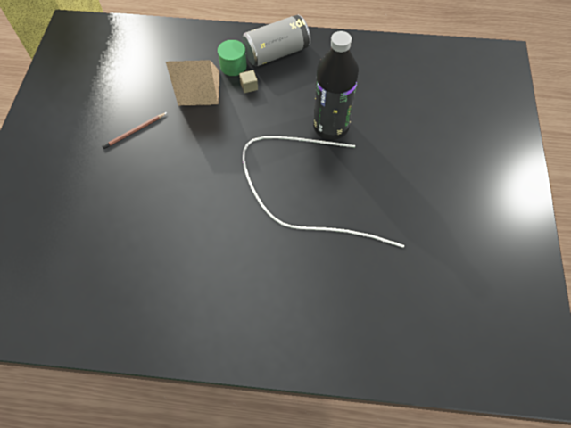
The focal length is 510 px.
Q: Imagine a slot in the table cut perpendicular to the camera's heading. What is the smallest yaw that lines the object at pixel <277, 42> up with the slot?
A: 26°
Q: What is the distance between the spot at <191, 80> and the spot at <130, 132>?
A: 0.15m
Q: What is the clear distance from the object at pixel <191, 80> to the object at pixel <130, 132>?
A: 0.03m
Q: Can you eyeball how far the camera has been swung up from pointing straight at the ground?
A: 28°
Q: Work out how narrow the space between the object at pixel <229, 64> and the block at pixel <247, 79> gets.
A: 0.02m
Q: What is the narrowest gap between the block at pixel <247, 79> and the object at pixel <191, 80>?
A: 0.04m
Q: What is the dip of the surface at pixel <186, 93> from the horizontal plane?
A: 90°
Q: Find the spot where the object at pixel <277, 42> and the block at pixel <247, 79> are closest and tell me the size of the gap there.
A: 0.02m
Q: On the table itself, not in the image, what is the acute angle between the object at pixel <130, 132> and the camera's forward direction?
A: 54°
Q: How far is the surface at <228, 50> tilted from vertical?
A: 90°
